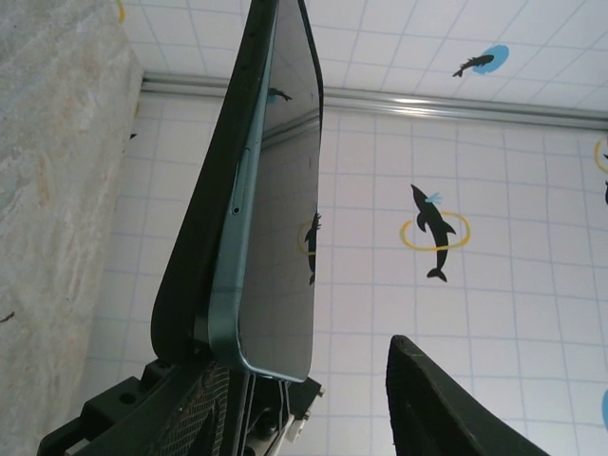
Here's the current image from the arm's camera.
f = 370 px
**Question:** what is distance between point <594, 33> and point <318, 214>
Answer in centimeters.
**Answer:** ~51.9 cm.

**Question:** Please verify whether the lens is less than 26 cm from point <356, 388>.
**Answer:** No.

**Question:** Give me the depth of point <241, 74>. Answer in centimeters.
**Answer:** ~10.8 cm.

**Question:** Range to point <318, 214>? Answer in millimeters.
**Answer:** ~691 mm.

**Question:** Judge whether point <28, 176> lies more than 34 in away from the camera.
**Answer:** No.

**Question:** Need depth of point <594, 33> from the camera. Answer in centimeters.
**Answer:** ~57.4 cm.

